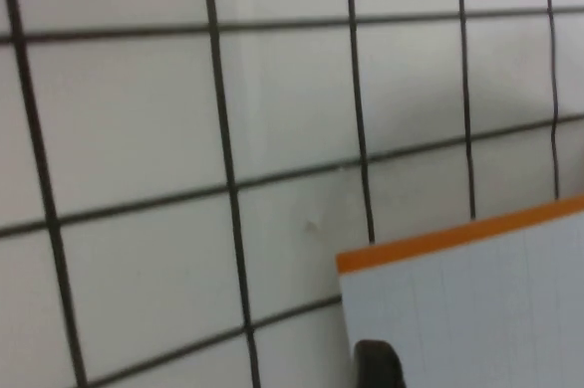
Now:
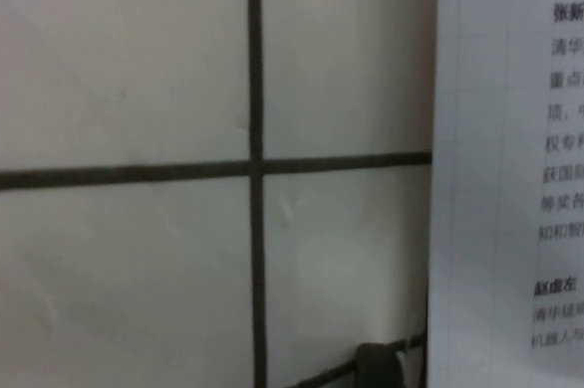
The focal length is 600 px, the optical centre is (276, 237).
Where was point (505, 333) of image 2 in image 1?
out of view
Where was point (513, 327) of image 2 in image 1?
out of view
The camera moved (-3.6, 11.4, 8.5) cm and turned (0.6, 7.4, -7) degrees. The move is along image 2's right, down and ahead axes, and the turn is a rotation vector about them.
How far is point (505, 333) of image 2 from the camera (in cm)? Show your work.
Match in image 1: out of view, so can't triangulate
Estimated depth ≈ 12.9 cm
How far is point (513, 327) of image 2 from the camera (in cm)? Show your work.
Match in image 1: out of view, so can't triangulate
Estimated depth ≈ 12.9 cm
